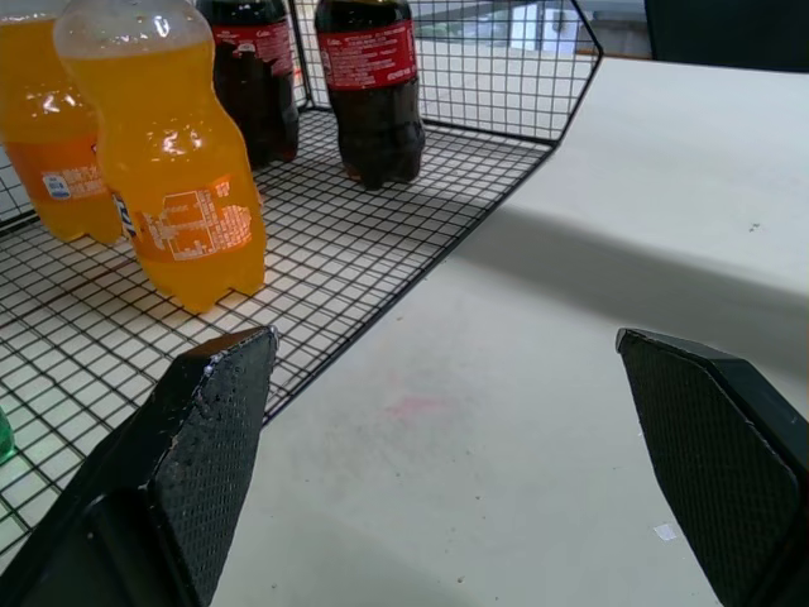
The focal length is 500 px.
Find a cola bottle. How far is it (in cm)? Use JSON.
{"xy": [367, 41], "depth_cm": 28.9}
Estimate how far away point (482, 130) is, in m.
0.413
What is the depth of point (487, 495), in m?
0.161
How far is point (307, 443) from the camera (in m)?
0.182
